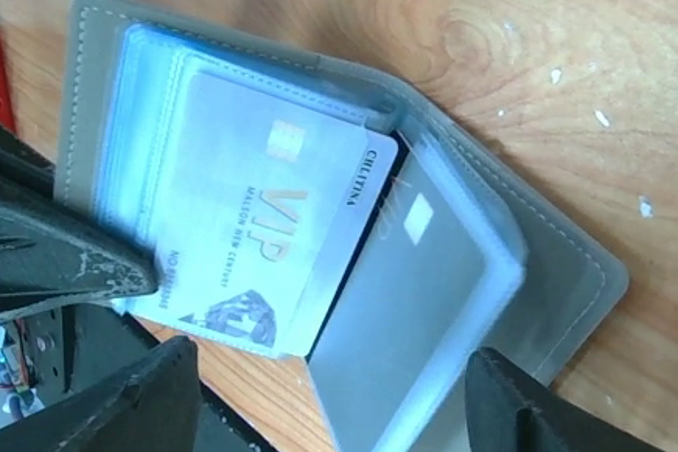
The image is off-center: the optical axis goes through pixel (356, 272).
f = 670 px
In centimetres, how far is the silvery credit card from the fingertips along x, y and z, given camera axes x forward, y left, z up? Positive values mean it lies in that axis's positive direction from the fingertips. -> (2.8, 1.9, 4.0)
